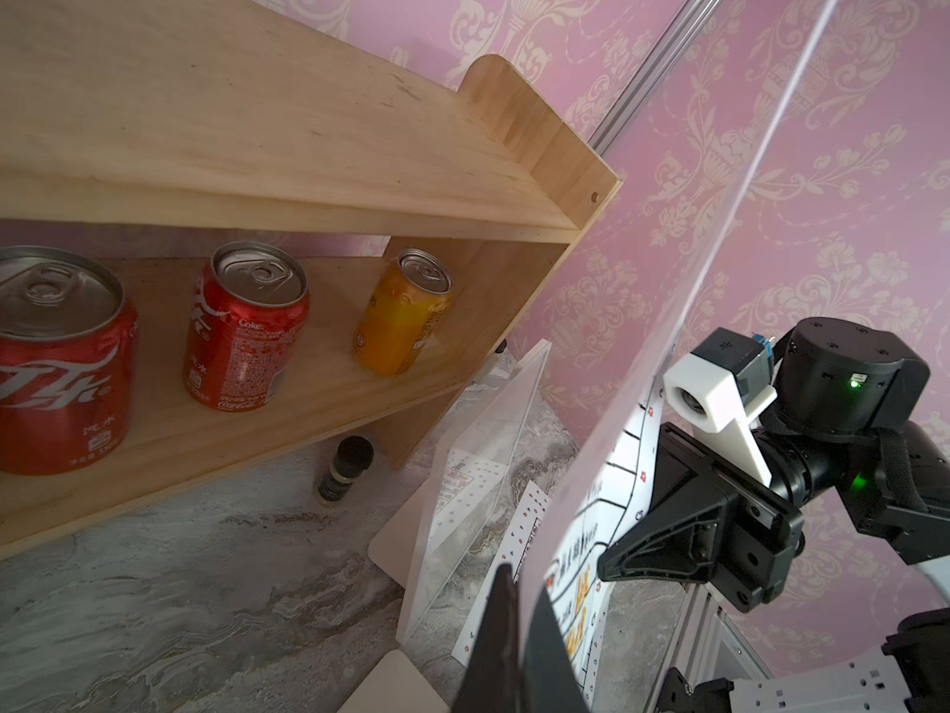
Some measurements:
Query: Judging sizes from this photo as if everything were the same distance away, would you underestimate or overestimate the size of the red can seen at (42, 315) relative to the small dark bottle seen at (353, 454)?
Result: overestimate
Query: If a tool sweeps the red can seen at (42, 315) leftward in the camera image, does the red can seen at (42, 315) get closer to the orange can seen at (409, 302)?
Result: no
Query: After a left-right flip of the image, is the small dark bottle seen at (353, 454) to the left or right of the red can seen at (42, 315)?
Result: left
Query: If someone wrongly assumed the orange can seen at (409, 302) and the red can seen at (42, 315) were equally far from the camera, would they overestimate or underestimate how big the orange can seen at (409, 302) is compared with the red can seen at (42, 315)?
Result: underestimate
